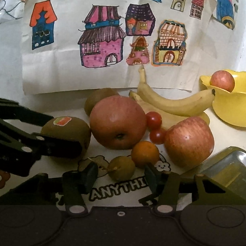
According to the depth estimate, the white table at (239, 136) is 0.254 m from the camera.
